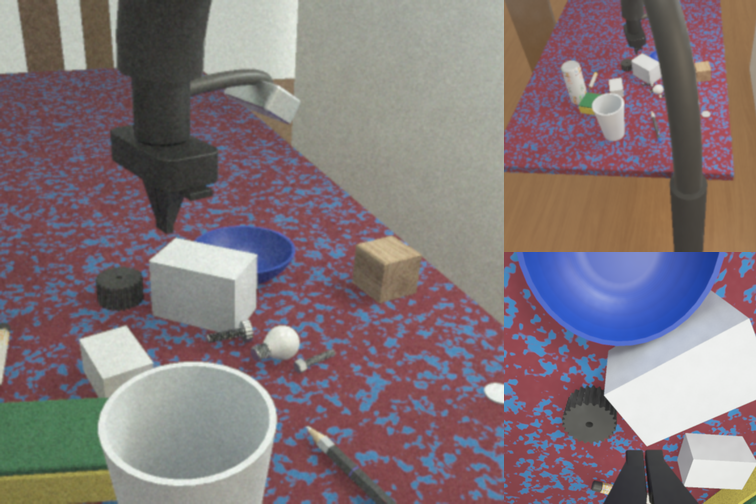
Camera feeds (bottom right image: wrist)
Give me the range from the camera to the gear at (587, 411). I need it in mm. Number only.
182

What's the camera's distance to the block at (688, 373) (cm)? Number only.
12.8

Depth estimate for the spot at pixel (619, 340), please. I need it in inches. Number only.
5.7

